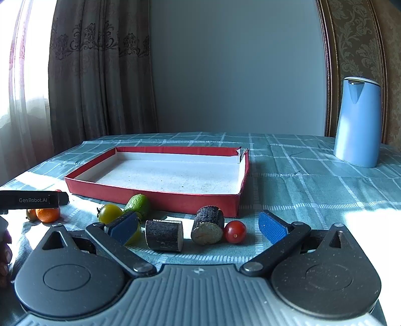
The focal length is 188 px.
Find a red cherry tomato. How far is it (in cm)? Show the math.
Pixel: (235, 231)
Edges: (223, 232), (247, 232)
Size in pixels = 247 − 223 = 24 px
Physical size ≈ 2.4 cm
Depth = focal length × physical size / size in pixels = 188 × 2.4 / 24 = 18.8 cm
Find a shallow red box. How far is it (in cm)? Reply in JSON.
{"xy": [155, 198], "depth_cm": 24.1}
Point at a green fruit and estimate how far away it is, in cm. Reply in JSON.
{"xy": [138, 204], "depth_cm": 22.7}
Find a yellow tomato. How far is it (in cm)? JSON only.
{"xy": [110, 213], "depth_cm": 20.6}
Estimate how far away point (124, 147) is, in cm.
44.7
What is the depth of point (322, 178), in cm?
29.3
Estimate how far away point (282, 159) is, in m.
0.407
